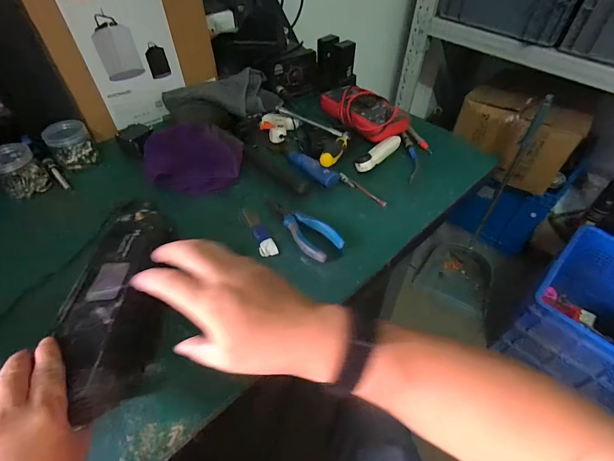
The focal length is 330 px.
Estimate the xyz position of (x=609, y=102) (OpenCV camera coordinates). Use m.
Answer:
(0.983, -0.415, 1.075)

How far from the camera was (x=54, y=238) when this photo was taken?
0.493 m

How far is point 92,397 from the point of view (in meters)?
0.250

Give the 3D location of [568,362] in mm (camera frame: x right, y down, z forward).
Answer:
(777, 391, 983)

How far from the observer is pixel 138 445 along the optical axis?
30.5 cm

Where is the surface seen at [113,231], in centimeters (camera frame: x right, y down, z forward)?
(-23.7, 0.1, 40.5)

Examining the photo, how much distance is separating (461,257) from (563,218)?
0.502m

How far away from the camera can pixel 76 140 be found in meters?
0.543

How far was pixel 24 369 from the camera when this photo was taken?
24.5cm

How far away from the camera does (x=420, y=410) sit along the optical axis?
0.239 metres

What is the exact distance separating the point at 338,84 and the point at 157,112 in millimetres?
387

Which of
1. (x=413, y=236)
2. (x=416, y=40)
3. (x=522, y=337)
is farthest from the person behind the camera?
(x=416, y=40)

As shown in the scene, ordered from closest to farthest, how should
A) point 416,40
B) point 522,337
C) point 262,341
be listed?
point 262,341 → point 522,337 → point 416,40

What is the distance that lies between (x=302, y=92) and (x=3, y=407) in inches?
27.32

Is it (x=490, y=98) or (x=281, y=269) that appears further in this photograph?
(x=490, y=98)

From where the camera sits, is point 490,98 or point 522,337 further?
point 490,98

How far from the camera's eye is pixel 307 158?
55.5cm

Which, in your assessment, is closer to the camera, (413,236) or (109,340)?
(109,340)

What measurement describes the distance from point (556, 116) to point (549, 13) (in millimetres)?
307

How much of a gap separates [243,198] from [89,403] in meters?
0.323

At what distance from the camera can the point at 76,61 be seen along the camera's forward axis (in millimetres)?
544

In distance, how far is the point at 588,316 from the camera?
3.989ft

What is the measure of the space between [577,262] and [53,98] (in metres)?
1.605
